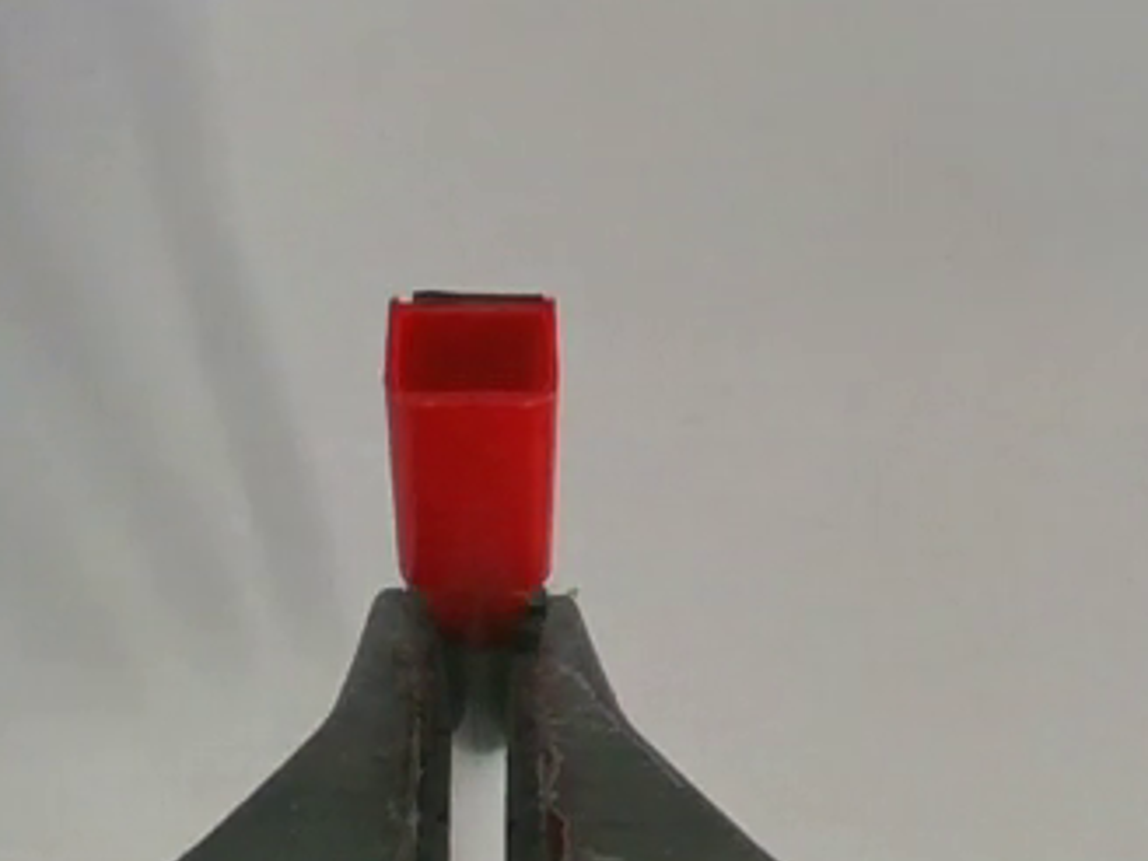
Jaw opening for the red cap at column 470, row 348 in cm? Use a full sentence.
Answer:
From the image, the width of the red cap at column 470, row 348 is estimated at 1.2 cm.
